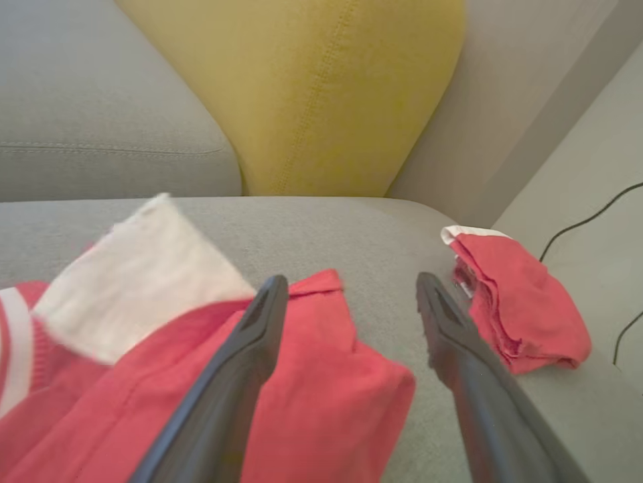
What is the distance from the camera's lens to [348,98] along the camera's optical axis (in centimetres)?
48.0

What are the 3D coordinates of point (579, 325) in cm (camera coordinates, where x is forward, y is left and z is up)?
(31.6, -27.3, -8.9)

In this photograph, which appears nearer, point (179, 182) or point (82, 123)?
point (82, 123)

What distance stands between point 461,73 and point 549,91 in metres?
0.158

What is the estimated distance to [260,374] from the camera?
0.078 m

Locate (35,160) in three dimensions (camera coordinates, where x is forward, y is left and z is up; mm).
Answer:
(357, 298, 84)

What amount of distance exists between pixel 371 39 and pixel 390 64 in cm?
5.3

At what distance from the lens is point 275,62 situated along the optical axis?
47.8cm

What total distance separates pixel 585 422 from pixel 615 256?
0.515m

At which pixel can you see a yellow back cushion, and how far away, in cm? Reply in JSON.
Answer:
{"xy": [316, 86], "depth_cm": 45.8}

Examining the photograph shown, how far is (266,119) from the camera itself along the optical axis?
51.4cm

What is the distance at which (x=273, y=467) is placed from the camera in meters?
0.109

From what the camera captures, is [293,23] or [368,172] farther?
[368,172]

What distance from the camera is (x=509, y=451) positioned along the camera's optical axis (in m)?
0.051

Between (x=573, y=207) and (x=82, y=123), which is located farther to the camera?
(x=573, y=207)

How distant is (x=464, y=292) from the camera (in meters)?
0.355

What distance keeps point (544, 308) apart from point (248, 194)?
469 mm

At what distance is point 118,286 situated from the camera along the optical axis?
0.568 feet
